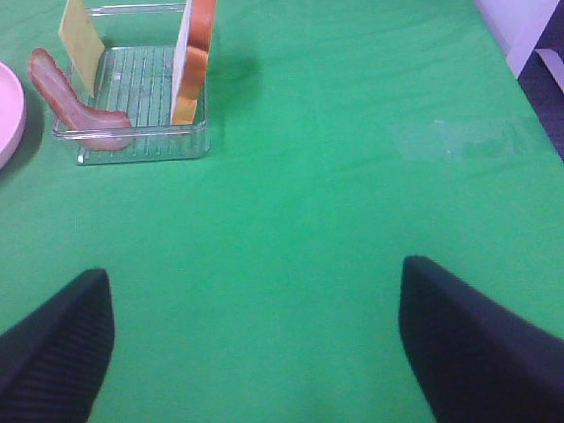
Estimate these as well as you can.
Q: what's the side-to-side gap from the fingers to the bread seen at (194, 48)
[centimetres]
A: Left by 3.8 cm
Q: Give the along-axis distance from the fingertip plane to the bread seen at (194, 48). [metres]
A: 0.315 m
